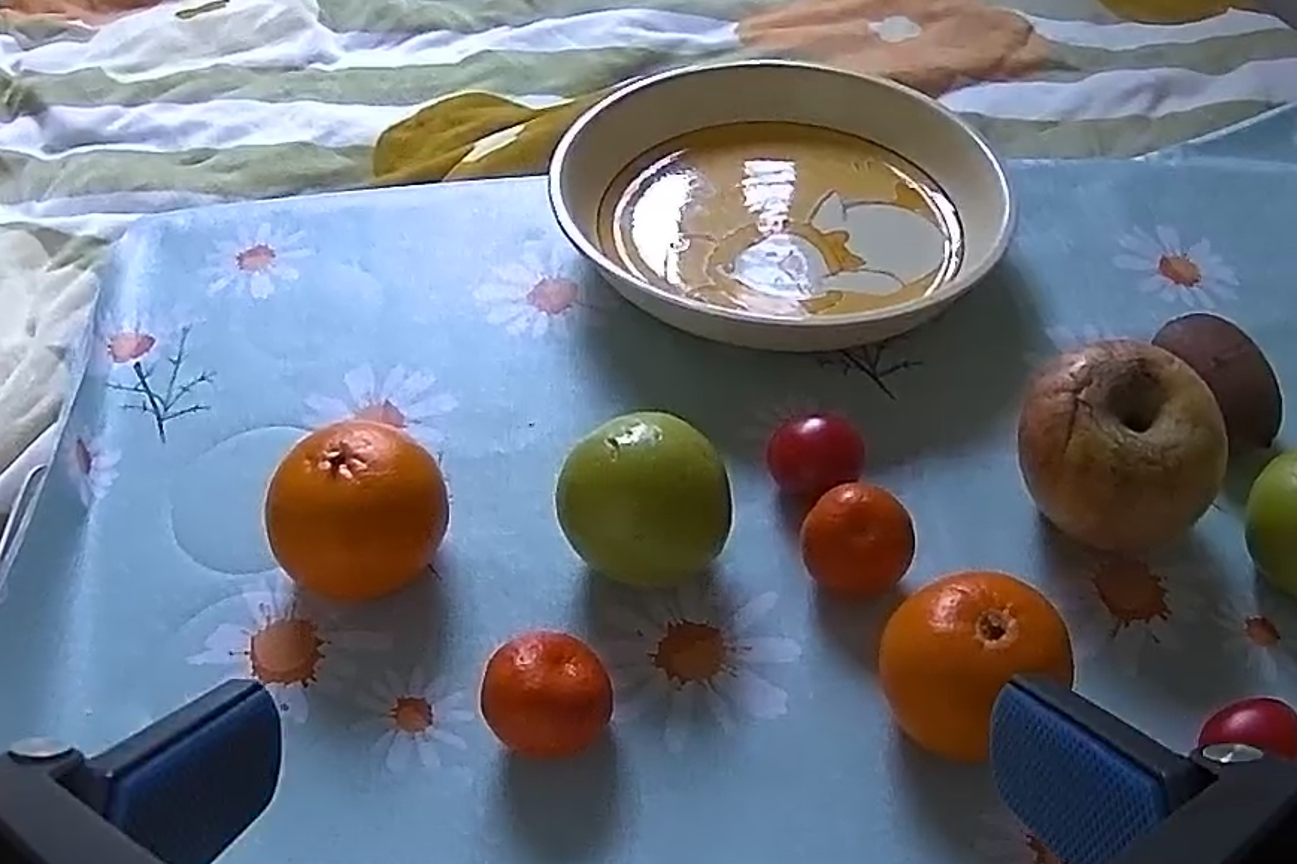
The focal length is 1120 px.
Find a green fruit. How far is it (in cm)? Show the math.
Pixel: (639, 496)
Opposite edges: (555, 499), (730, 499)
Apparent size = 730 - 555 = 175 px
True size ~ 5.4 cm
Depth = focal length * true size / apparent size = 1120 * 5.4 / 175 = 34.6 cm
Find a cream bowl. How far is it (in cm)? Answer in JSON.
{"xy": [639, 118], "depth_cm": 51.4}
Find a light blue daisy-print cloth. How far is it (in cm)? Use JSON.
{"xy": [755, 833], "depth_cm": 30.4}
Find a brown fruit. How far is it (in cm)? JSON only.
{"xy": [1245, 388], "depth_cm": 37.4}
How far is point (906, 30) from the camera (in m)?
0.969
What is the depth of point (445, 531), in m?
0.364
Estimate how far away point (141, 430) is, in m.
0.419
